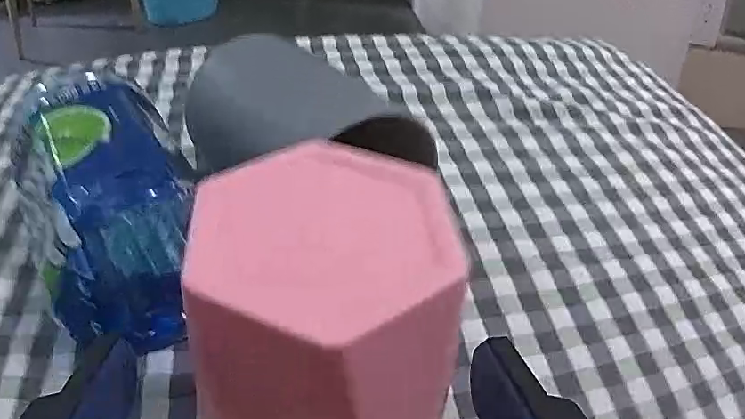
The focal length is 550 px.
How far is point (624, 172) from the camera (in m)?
0.266
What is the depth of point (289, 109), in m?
0.190
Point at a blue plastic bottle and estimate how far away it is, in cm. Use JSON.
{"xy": [101, 205], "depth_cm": 15.2}
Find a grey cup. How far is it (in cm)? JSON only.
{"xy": [285, 116], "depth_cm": 18.8}
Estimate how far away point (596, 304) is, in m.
0.196
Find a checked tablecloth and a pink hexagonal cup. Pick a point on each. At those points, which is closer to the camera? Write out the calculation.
Checked tablecloth: at (635, 230), depth: about 22.9 cm
Pink hexagonal cup: at (322, 349), depth: about 7.7 cm
Comparison: 7.7 < 22.9
Answer: pink hexagonal cup
